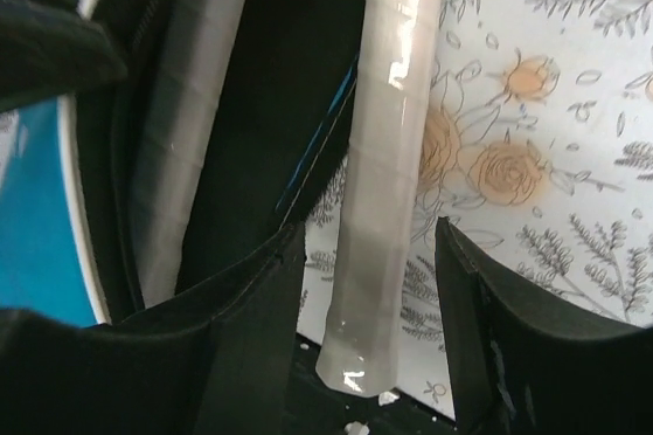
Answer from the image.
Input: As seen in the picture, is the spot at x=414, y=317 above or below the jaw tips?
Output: The spot at x=414, y=317 appears below the jaw tips in the picture.
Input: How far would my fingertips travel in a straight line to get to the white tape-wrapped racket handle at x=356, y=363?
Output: Something like 5.0 cm.
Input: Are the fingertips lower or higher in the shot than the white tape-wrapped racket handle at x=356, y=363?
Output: The fingertips are higher in the shot.
